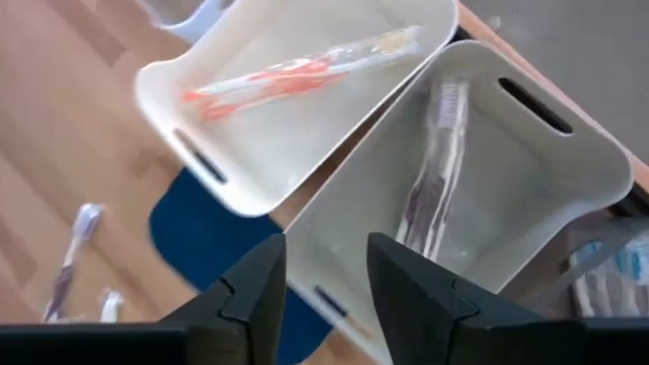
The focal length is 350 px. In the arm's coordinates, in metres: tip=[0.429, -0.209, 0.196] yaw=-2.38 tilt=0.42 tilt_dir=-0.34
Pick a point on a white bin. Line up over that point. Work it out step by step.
White bin: pixel (544, 174)
Spot straight below the gripper: (359, 214)
Gap right in the image: about 0.144 m
Gap up in the image: about 0.034 m
Image right, in the arm's axes = (cos(yaw), sin(yaw)) = (cos(-2.38), sin(-2.38)) = (-0.724, -0.690)
Image up, in the arm's axes = (-sin(yaw), cos(yaw)) = (0.690, -0.724)
Move = gap right * image right + gap up * image up = 0.144 * (-0.724, -0.690) + 0.034 * (0.690, -0.724) = (-0.081, -0.124) m
Goal = tip + move = (0.429, -0.209) + (-0.081, -0.124) = (0.348, -0.333) m
Length of the move = sqrt((-0.081)^2 + (-0.124)^2) = 0.148 m
Lined up to begin with (within 0.02 m)? 0.148 >= 0.02, so no
